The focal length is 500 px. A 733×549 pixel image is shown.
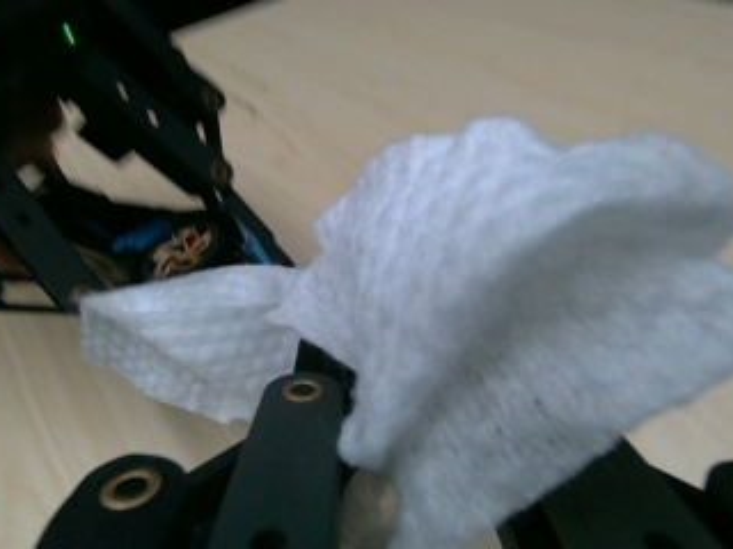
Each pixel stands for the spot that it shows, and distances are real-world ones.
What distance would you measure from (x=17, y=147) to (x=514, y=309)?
153 mm

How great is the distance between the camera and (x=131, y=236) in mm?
147

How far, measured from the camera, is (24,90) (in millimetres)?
121

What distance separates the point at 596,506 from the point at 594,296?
0.077 feet

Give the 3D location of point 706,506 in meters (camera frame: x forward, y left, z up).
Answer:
(0.059, -0.040, -0.027)

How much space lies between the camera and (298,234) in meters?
0.244

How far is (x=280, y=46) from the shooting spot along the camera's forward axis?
1.381 feet

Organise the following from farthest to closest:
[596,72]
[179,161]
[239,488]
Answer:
1. [596,72]
2. [179,161]
3. [239,488]

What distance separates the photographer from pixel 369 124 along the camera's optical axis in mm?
311

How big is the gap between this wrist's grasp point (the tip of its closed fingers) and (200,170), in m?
0.074

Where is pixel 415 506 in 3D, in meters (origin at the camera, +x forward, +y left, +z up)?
(0.068, -0.007, -0.032)

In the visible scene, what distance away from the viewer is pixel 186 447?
0.560ft

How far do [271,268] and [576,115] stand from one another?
251mm

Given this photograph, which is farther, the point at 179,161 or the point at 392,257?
the point at 179,161

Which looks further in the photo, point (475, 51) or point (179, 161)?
point (475, 51)

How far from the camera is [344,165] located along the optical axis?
28.3 cm

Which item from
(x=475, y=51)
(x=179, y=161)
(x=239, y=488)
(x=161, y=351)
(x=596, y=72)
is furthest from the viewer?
(x=475, y=51)

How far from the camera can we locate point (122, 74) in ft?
0.432

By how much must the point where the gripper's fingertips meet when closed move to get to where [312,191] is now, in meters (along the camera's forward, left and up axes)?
(0.155, 0.033, 0.052)

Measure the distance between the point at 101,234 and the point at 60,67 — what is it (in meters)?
0.047

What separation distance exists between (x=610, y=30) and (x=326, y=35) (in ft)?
0.729

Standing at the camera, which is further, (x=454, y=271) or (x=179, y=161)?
(x=179, y=161)

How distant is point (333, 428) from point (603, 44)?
38.3 cm

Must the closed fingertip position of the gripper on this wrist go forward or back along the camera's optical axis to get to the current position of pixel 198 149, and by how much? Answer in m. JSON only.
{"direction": "forward", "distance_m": 0.033}

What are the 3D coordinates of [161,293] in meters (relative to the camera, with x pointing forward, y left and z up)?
(0.108, 0.045, -0.004)

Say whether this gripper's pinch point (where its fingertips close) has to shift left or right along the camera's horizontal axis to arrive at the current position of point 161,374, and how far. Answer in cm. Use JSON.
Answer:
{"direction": "left", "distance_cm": 5.5}

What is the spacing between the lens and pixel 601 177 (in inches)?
2.24
